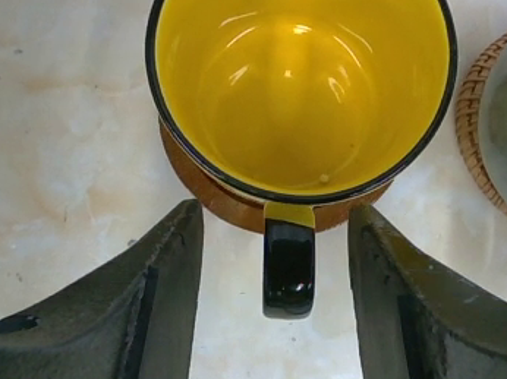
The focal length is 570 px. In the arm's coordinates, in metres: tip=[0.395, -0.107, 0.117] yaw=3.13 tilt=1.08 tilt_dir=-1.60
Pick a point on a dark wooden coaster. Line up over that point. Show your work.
Dark wooden coaster: at (238, 209)
Going straight down, the gripper lands at: (275, 221)
Error right in the picture ≈ -0.014 m
Error up in the picture ≈ 0.010 m
Picture right, in the arm's axes = (cos(yaw), sin(yaw)) = (cos(3.13), sin(3.13)) = (-1.000, 0.012)
Picture up, in the arm's axes = (-sin(yaw), cos(yaw)) = (-0.012, -1.000)
Move = error right * picture right + error up * picture up = -0.014 * (-1.000, 0.012) + 0.010 * (-0.012, -1.000) = (0.014, -0.010) m
New position = tip + move = (0.395, -0.107) + (0.014, -0.010) = (0.409, -0.117) m
Distance to move = sqrt(0.014^2 + (-0.010)^2) = 0.017 m
Lined up before moving (within 0.02 m)? 0.017 < 0.02, so yes
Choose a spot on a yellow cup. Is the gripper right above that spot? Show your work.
Yellow cup: at (302, 44)
Going straight down, the gripper lands at: (275, 221)
Error right in the picture ≈ 0.011 m
Error up in the picture ≈ 0.073 m
Picture right, in the arm's axes = (cos(yaw), sin(yaw)) = (cos(3.13), sin(3.13)) = (-1.000, 0.012)
Picture up, in the arm's axes = (-sin(yaw), cos(yaw)) = (-0.012, -1.000)
Move = error right * picture right + error up * picture up = 0.011 * (-1.000, 0.012) + 0.073 * (-0.012, -1.000) = (-0.012, -0.073) m
New position = tip + move = (0.395, -0.107) + (-0.012, -0.073) = (0.383, -0.180) m
Distance to move = sqrt((-0.012)^2 + (-0.073)^2) = 0.074 m
Lined up (within 0.02 m)? 0.074 >= 0.02, so no
